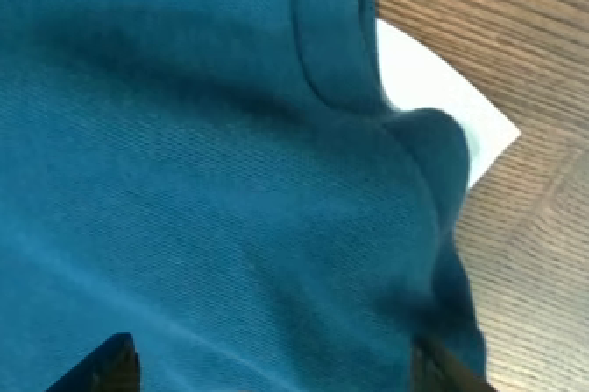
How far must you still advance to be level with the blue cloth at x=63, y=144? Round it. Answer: 7 centimeters
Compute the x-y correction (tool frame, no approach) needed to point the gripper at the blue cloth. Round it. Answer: 6 centimeters left / 1 centimeter up
